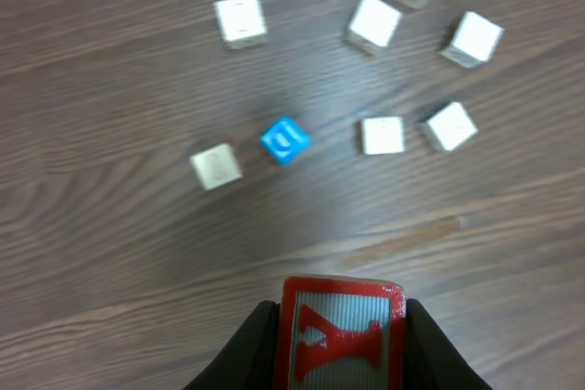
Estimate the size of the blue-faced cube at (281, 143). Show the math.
True span ≈ 3.3 cm
Endpoints: (270, 154), (300, 126)
Span in the image = √((300 - 270)² + (154 - 126)²) = 41 px
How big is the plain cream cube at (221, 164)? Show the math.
True span ≈ 3.5 cm
Endpoints: (196, 175), (236, 158)
Span in the image = √((236 - 196)² + (175 - 158)²) = 43 px
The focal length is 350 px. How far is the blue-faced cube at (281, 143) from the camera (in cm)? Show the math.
Distance = focal length × true span / span in the image = 350 × 3.3 / 41 = 28.2 cm
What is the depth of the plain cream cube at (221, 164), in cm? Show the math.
Distance = focal length × true span / span in the image = 350 × 3.5 / 43 = 28.5 cm
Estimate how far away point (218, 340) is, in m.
0.335
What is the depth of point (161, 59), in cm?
29.2
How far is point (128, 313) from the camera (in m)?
0.324
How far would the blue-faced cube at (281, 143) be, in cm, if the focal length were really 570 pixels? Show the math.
Distance = focal length × true span / span in the image = 570 × 3.3 / 41 = 45.9 cm
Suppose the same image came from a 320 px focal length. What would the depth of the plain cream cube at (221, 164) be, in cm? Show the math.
Distance = focal length × true span / span in the image = 320 × 3.5 / 43 = 26.0 cm
